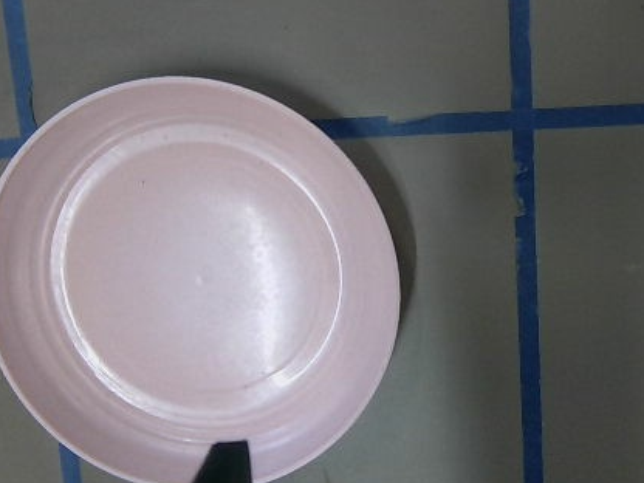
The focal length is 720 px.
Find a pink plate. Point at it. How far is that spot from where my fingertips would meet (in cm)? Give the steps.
Where the fingertips would meet: at (465, 453), depth: about 16.0 cm
Pink plate: at (191, 274), depth: about 36.2 cm
Ahead = object depth - fingertip depth = 36.2 - 16.0 = 20.2 cm
Right of the fingertips: about -12.3 cm
Down from the fingertips: about -1.8 cm
Distance = sqrt(ahead^2 + right^2 + down^2) = sqrt(20.2^2 + (-12.3)^2 + (-1.8)^2) = 23.7 cm
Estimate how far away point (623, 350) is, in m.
0.357
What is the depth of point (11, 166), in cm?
33.6
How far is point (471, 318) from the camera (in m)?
0.360
